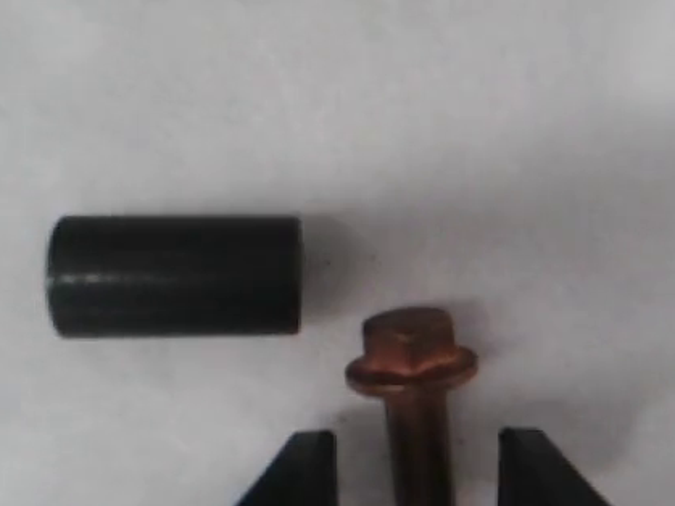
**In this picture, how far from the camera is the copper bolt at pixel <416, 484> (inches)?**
5.2

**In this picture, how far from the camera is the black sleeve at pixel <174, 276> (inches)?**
4.9

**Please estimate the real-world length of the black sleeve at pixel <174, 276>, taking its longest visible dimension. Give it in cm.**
3.8

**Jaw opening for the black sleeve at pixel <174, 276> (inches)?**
0.7

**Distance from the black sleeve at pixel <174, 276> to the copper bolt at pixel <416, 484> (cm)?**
5.2

